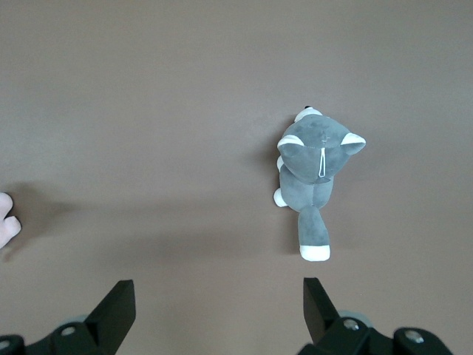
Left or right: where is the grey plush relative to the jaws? right
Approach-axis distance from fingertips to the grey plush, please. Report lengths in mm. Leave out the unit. 293
